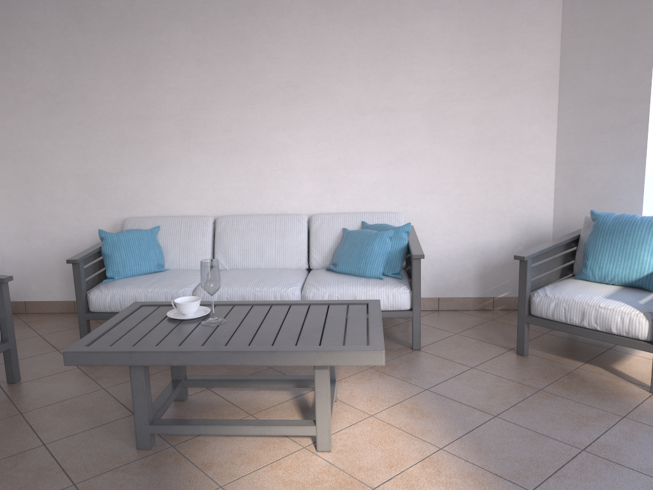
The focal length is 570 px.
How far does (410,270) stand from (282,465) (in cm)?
199

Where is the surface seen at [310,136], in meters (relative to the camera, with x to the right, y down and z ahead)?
(-0.11, -0.77, 4.04)

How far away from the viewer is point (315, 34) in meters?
3.91

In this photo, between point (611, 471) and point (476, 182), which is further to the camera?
point (476, 182)

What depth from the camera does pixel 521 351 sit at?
129 inches

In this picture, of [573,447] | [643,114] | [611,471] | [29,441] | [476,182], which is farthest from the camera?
[476,182]

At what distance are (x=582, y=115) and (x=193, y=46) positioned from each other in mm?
2707

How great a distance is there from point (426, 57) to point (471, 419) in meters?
2.47

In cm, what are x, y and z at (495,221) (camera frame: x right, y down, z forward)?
(122, -17, 406)

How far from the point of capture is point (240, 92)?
402 centimetres

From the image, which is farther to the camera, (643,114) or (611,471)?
(643,114)

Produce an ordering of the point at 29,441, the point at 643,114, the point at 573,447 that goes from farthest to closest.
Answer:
1. the point at 643,114
2. the point at 29,441
3. the point at 573,447

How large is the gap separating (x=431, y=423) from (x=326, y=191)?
6.65 ft

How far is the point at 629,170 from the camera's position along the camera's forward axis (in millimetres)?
3599

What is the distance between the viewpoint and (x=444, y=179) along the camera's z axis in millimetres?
4031

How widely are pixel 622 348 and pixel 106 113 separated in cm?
378

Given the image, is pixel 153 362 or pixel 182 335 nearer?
pixel 153 362

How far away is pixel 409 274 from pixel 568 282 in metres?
1.08

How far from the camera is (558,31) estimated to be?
3803 mm

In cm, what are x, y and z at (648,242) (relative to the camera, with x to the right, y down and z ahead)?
(174, -2, 305)

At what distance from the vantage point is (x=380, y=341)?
2235 millimetres

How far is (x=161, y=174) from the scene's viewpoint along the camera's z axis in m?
4.16

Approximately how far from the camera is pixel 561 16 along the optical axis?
149 inches
